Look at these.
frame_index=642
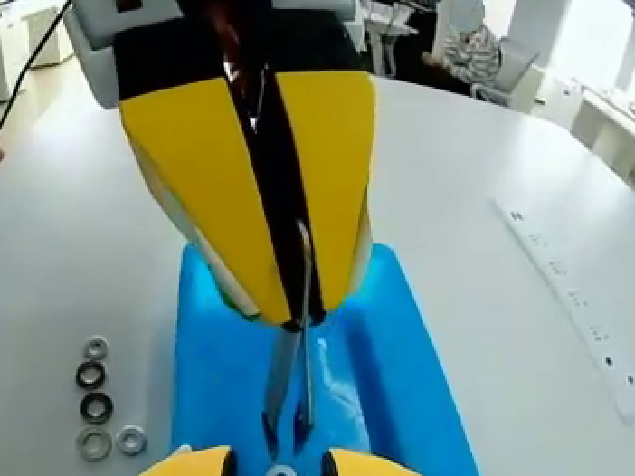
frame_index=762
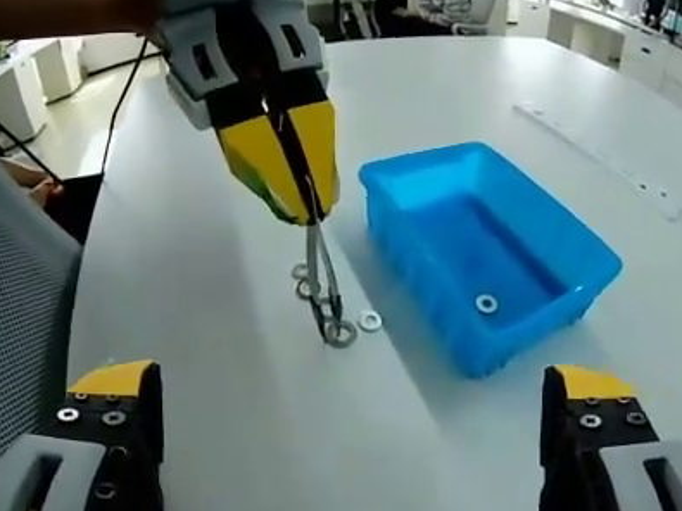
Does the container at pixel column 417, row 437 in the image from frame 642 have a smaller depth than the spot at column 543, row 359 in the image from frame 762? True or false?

true

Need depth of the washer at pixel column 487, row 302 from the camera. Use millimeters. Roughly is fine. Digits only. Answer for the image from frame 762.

234

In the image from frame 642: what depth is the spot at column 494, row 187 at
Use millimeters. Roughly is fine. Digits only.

457

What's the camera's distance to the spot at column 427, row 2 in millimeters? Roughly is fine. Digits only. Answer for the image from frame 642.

1770

